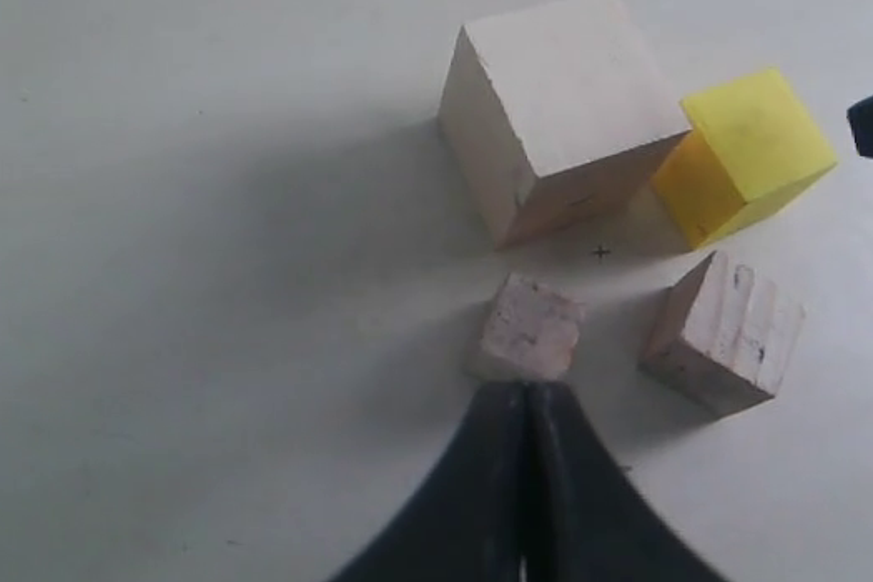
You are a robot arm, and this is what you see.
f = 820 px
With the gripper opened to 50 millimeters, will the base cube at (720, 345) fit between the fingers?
No.
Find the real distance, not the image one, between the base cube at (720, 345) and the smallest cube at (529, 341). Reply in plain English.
About 84 millimeters apart.
